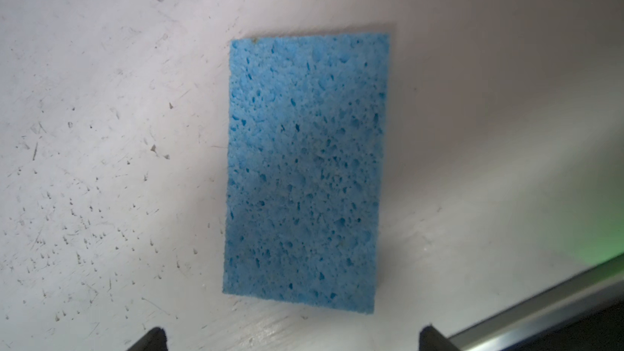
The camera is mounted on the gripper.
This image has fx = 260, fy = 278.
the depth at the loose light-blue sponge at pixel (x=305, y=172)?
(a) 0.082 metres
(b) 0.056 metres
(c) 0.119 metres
(c)
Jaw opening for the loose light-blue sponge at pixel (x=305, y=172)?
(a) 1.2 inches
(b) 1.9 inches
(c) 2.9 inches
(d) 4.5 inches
(c)
